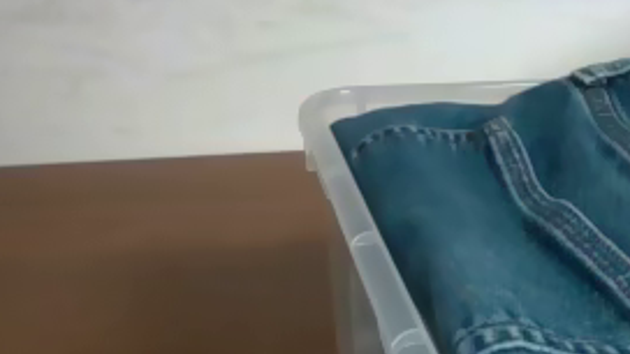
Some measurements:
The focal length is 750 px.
(1) Is the separation between the point at (110, 119) and the camera under 0.8 metres? Yes or no?
Solution: Yes
(2) Which sits in front relative to the camera, the point at (56, 274) or the point at (133, 70)?
Solution: That would be the point at (56, 274).
(3) What depth would a depth sensor at the camera report for the point at (580, 12)?
Solution: The camera is 0.622 metres from the point at (580, 12).
